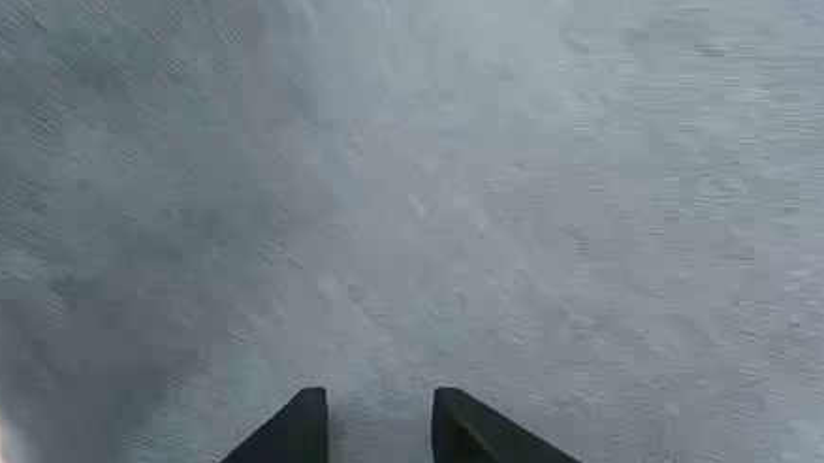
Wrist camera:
distance from fingertips to the fabric at pixel (232,185) (centimeters)? Round it. Answer: 7 cm
